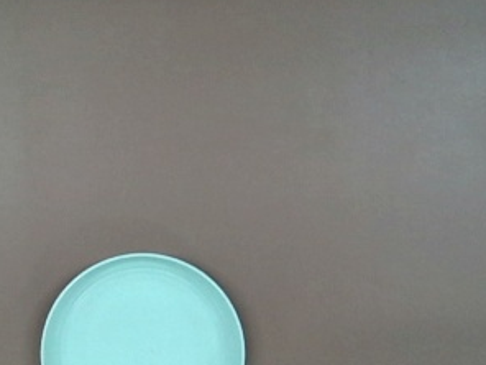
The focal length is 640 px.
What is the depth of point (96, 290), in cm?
63.0
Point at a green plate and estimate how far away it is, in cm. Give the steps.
Location: (142, 339)
Opposite edges: (41, 354), (243, 354)
Apparent size = 243 - 41 = 202 px
Actual size ≈ 19.8 cm
Depth = focal length * actual size / apparent size = 640 * 19.8 / 202 = 62.7 cm
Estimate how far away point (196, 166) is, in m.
0.63
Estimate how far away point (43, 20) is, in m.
0.62
